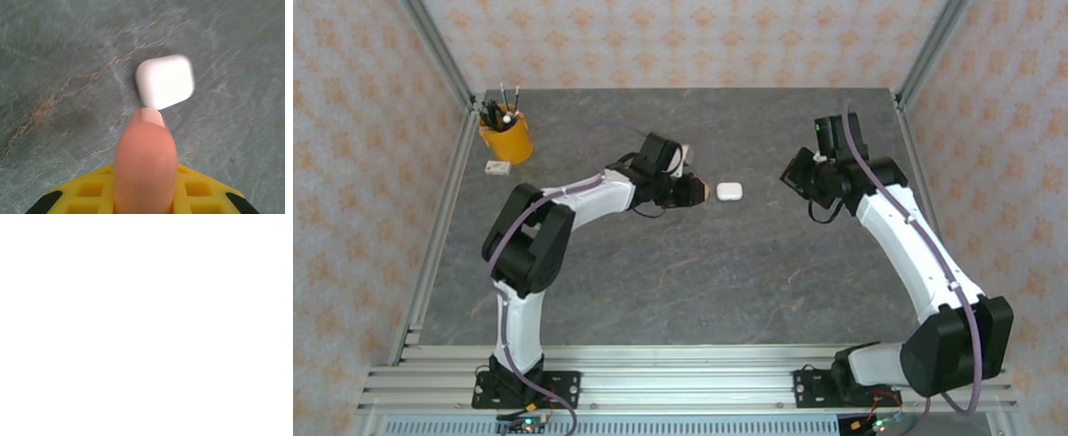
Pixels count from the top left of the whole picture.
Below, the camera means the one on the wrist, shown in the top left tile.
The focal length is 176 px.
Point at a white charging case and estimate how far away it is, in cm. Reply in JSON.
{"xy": [165, 81], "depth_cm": 15.0}
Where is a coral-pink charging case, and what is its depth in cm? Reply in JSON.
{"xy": [144, 161], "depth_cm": 5.1}
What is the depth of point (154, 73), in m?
0.144
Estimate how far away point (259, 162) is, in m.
0.283
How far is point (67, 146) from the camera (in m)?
0.123
